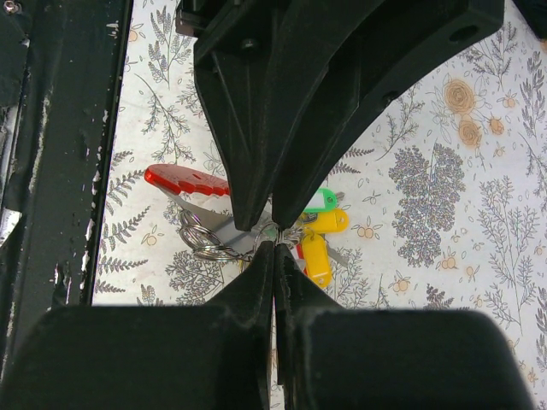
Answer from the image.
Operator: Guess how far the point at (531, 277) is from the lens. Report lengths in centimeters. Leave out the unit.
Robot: 35.5
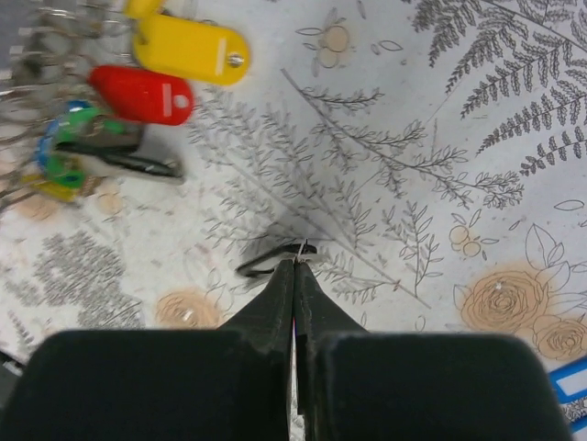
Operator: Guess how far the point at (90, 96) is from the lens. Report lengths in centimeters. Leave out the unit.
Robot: 15.1
